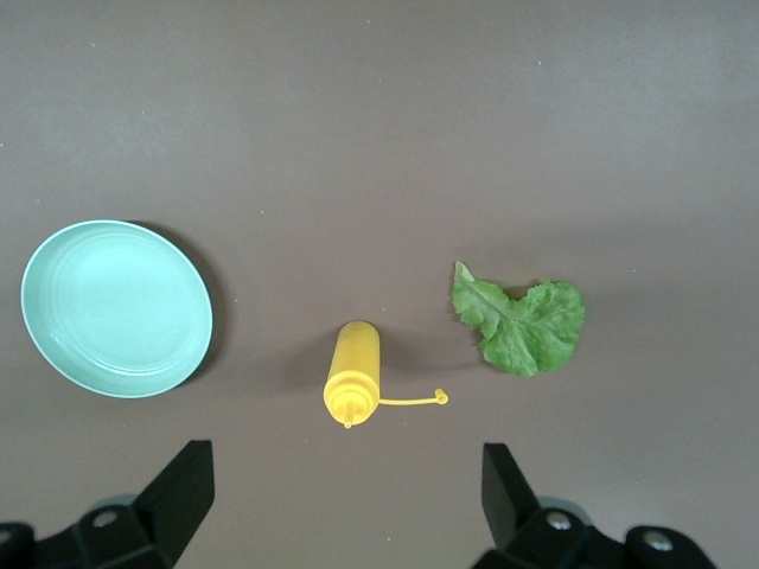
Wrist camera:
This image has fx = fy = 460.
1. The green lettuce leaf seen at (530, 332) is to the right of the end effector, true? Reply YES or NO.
YES
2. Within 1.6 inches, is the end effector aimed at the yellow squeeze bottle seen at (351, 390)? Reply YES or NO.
NO
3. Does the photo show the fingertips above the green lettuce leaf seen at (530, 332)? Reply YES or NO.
NO
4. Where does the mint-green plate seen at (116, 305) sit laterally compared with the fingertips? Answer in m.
0.277 meters to the left
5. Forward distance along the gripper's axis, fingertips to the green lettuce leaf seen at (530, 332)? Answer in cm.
roughly 34.5 centimeters
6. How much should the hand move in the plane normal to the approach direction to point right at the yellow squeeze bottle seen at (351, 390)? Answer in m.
0.012 meters to the left, 0.050 meters down
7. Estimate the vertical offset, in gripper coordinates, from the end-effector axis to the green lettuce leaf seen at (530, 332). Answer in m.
0.032 meters down
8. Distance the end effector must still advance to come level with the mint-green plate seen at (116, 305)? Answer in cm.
roughly 34.1 centimeters
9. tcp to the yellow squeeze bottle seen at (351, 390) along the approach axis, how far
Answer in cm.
roughly 20.8 centimeters
